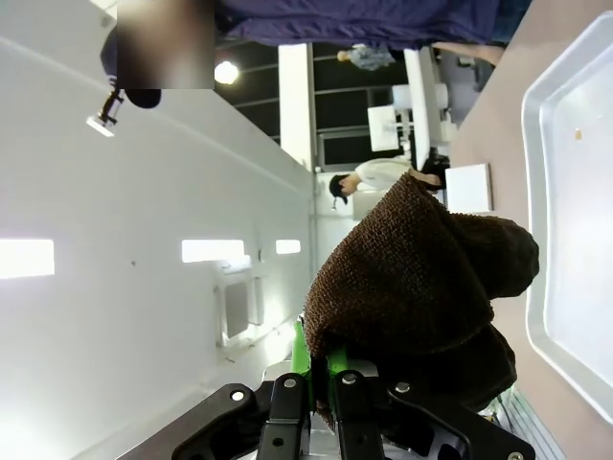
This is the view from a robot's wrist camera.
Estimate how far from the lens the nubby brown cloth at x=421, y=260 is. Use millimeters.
Around 120 mm.
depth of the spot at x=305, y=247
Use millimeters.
Around 5663 mm.
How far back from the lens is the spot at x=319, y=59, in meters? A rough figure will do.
Around 5.74 m.
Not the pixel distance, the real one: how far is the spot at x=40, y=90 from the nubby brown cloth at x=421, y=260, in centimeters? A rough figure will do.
Around 201 cm.
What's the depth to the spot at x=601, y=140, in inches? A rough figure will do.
Around 10 in.
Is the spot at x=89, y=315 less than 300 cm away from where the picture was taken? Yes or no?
Yes.
